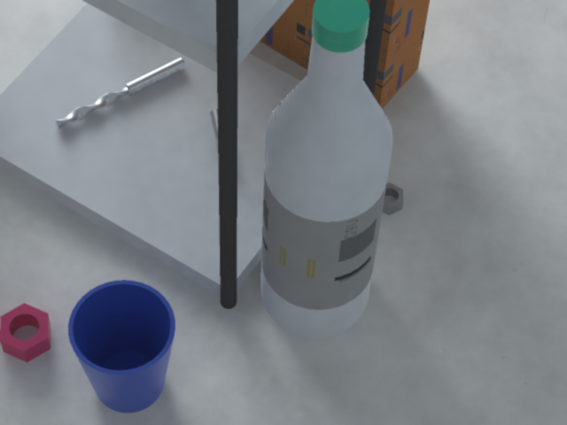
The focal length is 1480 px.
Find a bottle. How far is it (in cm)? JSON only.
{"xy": [324, 182], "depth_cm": 85.6}
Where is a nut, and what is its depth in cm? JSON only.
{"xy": [22, 320], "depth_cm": 100.6}
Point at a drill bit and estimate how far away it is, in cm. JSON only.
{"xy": [125, 90], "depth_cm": 109.3}
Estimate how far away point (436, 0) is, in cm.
118.1
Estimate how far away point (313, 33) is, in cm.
79.1
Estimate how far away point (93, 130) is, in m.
1.082
